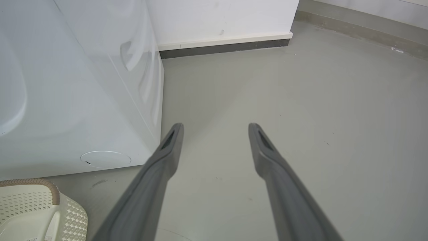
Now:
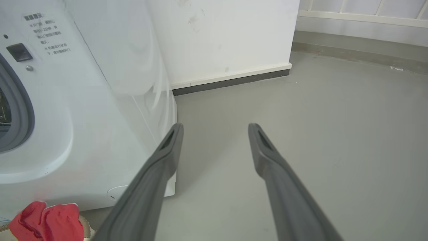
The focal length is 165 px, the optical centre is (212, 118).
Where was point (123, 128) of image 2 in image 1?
[89, 84]
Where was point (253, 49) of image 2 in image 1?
[253, 11]
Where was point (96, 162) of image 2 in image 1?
[62, 125]
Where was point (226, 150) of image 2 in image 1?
[214, 121]
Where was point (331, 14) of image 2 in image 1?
out of view
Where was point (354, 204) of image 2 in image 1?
[337, 181]
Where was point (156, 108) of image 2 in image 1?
[137, 67]
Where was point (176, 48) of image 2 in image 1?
[164, 0]
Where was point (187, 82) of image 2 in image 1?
[177, 43]
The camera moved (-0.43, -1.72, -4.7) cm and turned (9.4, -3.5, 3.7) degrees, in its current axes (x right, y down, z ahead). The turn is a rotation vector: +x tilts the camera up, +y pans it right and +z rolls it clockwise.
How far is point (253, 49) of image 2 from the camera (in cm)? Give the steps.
Match in image 1: (253, 11)
Lens distortion: small
Corrected for the turn = (253, 11) rotated by (-9.4, 3.5, -3.7) degrees = (254, 42)
Parallax in y = 42 − 49 = -7 px, too small to triangulate
Depth ≈ 86.3 cm
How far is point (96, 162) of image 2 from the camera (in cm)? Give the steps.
Match in image 1: (62, 125)
Lens distortion: too large to triangulate
Depth ≈ 35.1 cm
